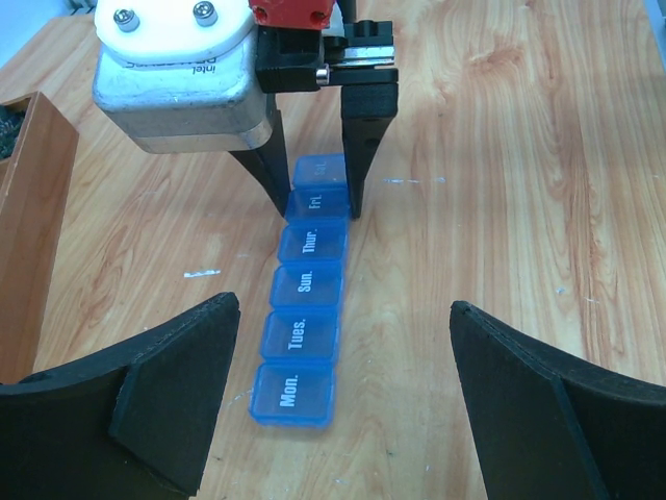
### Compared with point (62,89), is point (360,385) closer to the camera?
Yes.

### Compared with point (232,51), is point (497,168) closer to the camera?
No.

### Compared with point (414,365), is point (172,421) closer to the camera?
Yes.

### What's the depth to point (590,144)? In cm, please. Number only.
26.3

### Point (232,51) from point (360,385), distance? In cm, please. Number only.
16.2

